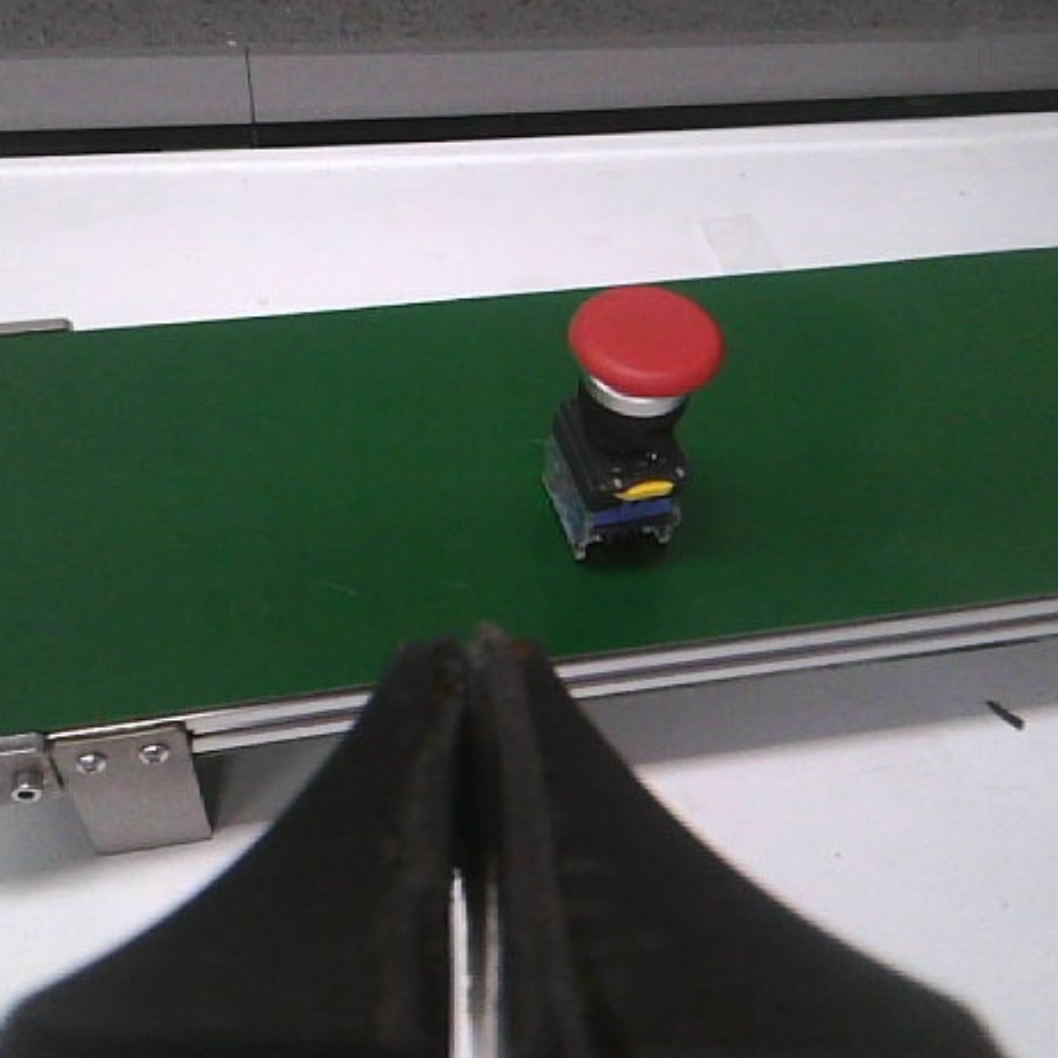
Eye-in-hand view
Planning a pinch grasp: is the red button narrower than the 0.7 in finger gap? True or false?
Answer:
False.
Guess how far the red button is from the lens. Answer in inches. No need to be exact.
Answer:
11 in.
